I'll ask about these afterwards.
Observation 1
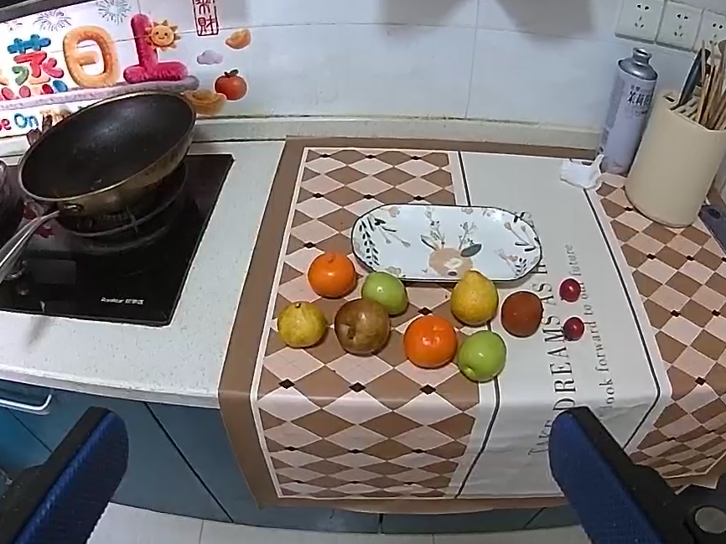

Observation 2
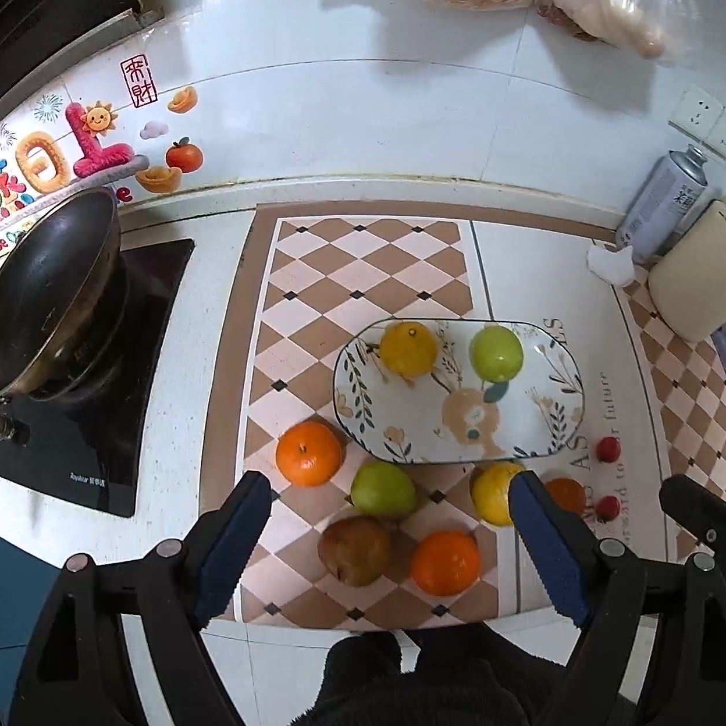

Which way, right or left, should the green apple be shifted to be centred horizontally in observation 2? left
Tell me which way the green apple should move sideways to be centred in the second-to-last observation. left
